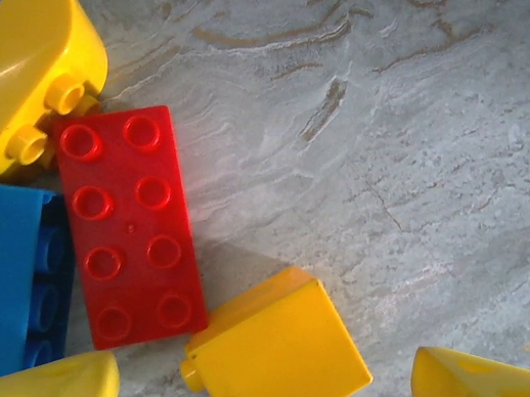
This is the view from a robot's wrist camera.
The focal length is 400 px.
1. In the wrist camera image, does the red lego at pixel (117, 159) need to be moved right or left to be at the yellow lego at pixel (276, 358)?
Right
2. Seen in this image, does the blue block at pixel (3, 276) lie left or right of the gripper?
Left
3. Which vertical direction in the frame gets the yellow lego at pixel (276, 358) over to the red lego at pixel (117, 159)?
Up
